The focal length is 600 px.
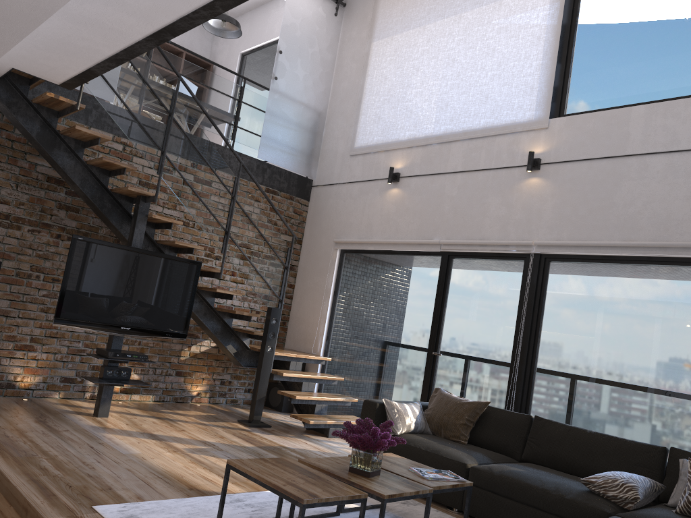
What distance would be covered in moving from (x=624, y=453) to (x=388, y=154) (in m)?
4.11

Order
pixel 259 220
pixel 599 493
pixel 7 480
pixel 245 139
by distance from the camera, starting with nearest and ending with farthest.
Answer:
pixel 7 480 → pixel 599 493 → pixel 259 220 → pixel 245 139

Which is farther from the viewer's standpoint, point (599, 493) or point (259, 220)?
point (259, 220)

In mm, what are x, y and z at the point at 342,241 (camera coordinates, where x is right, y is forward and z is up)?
(-36, 7141, 315)

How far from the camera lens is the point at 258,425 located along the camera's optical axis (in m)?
6.00

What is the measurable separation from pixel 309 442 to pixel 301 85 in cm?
440

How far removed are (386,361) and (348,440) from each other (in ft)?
10.7

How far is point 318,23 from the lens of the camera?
304 inches

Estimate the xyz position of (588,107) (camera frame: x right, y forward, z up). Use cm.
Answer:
(215, 530, 142)

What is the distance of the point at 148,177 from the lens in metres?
6.30

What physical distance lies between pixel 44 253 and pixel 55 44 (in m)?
2.32

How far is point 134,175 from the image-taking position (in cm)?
620

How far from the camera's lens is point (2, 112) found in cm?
501

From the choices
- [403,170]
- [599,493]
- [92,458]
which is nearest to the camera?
[599,493]

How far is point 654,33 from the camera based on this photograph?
500 cm

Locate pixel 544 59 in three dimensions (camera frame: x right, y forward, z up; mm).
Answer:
(1875, 5626, 1961)

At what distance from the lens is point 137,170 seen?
6222 mm

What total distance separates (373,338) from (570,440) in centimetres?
272

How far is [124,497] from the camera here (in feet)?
10.9

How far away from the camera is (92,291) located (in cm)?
502

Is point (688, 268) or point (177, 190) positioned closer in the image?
point (688, 268)

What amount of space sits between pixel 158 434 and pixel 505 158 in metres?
4.01

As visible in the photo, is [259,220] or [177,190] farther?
[259,220]
